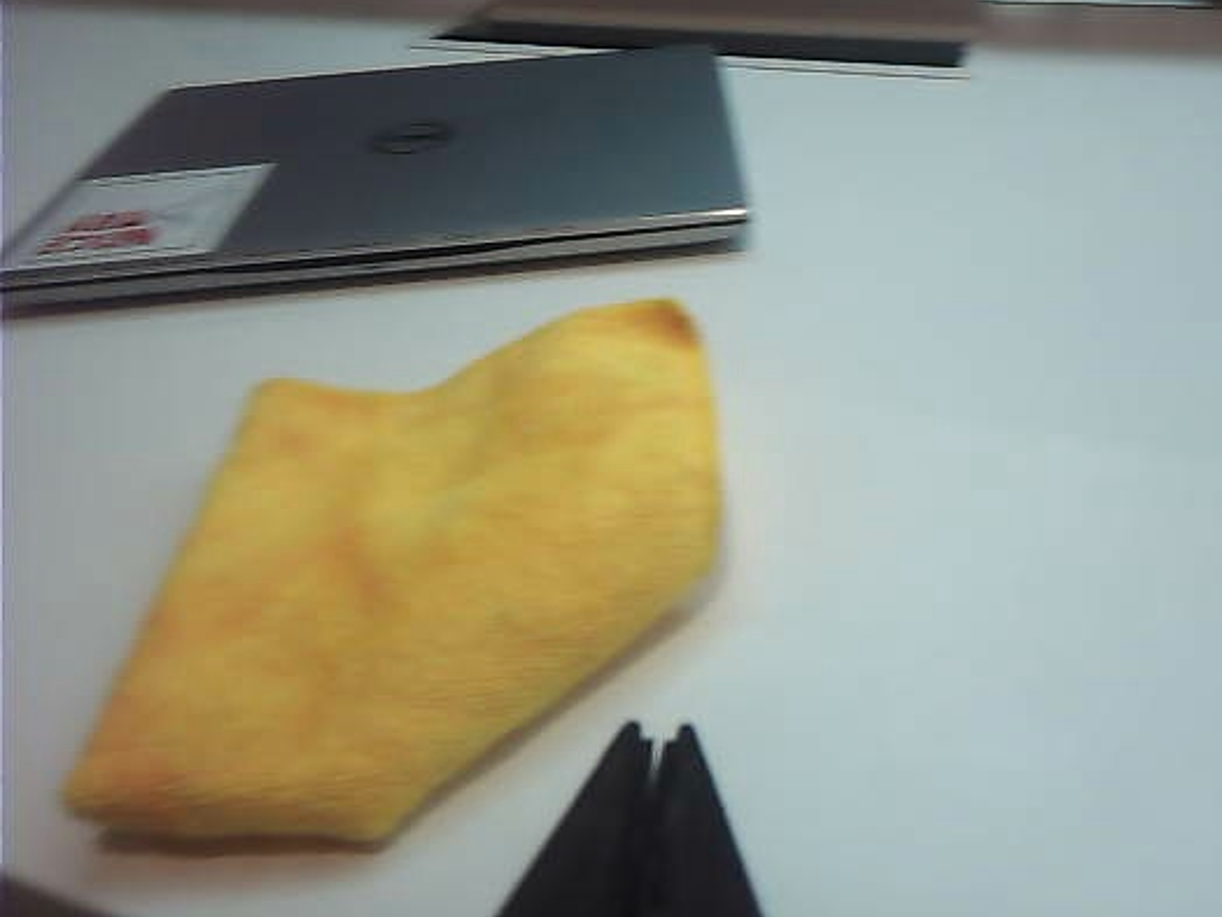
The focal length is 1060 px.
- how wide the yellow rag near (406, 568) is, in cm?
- About 14.4 centimeters across.
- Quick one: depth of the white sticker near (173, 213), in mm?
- Maybe 477 millimeters.
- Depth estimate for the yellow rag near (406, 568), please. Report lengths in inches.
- It's roughly 10.5 inches from the lens.
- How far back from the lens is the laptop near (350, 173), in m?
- About 0.504 meters from the camera.
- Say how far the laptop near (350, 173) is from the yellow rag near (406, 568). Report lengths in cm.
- About 29.5 centimeters.
